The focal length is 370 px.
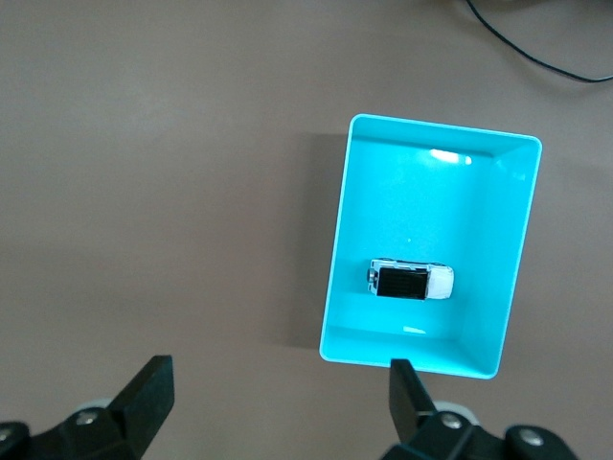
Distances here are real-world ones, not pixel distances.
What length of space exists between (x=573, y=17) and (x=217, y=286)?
0.66 m

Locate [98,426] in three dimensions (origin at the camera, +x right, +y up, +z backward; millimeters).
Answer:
(-59, -55, -103)

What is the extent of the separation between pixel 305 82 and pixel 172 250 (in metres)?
0.33

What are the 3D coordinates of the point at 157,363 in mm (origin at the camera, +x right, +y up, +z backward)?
(-57, -50, -139)

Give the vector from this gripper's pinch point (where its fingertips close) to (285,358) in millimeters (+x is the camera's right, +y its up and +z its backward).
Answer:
(-26, -145, -431)

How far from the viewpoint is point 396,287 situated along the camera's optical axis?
0.53m

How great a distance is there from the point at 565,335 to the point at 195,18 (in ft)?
2.47

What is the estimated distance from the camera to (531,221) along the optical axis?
1.871ft

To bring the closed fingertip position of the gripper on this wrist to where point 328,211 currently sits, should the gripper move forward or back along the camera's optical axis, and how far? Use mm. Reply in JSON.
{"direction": "forward", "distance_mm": 405}

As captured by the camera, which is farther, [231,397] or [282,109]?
[231,397]

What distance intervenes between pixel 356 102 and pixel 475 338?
15.52 inches

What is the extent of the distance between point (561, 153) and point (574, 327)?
0.28 meters

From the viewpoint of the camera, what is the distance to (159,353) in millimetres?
595

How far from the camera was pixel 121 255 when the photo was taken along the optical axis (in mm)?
576

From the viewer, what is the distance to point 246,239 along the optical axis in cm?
57.3

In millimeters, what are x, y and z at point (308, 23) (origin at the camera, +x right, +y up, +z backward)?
(0, 304, -538)

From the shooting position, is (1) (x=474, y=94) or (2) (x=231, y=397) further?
(2) (x=231, y=397)

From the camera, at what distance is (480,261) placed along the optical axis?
562 millimetres

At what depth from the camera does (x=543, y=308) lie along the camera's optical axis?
0.58 meters

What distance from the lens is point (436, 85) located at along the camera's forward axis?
548mm

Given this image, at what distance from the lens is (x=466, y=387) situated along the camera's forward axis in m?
0.60

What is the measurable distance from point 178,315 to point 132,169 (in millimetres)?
238

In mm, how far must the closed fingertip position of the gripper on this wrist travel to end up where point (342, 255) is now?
417

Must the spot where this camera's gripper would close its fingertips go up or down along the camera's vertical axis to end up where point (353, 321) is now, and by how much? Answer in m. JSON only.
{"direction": "down", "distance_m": 0.083}

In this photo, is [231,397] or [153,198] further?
[231,397]
